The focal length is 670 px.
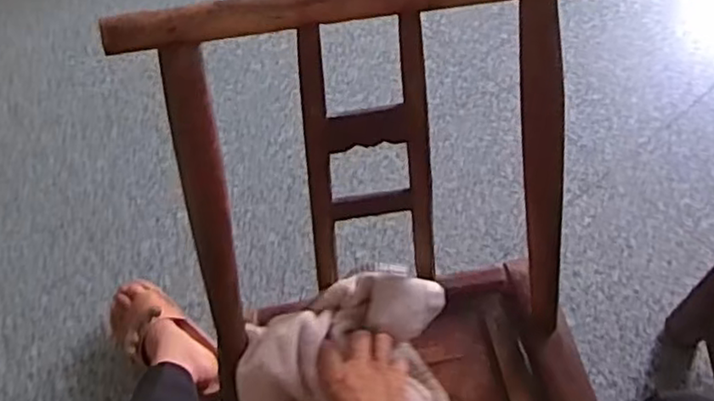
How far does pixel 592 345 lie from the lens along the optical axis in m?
1.046

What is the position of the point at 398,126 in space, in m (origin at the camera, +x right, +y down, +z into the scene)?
(0.039, -0.071, 0.619)

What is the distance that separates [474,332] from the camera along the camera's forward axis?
0.740 m

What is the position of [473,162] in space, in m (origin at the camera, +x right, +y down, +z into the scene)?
(0.218, -0.073, 1.238)

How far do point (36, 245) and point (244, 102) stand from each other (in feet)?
1.533

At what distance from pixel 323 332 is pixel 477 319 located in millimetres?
175

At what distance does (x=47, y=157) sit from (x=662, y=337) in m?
1.145

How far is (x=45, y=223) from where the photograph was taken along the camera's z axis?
1222mm

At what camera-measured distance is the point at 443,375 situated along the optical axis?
0.730 m

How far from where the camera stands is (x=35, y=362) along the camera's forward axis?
1072 millimetres

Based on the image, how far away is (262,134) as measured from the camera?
1.301m

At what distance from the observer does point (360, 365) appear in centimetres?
65.2

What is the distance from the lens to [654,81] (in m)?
1.321

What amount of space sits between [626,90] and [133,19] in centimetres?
107.1

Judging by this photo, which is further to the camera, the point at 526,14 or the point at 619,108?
the point at 619,108

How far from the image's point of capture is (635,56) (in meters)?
1.343

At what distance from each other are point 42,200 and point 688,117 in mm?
1238

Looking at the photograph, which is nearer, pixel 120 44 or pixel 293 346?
pixel 120 44

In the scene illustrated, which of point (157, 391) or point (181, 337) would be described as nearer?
point (157, 391)

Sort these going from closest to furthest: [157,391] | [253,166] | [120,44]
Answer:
1. [120,44]
2. [157,391]
3. [253,166]

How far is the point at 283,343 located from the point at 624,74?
96.7 centimetres

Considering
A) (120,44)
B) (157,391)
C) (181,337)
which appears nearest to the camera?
(120,44)

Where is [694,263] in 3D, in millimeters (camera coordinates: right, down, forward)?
(558, 102, 1113)
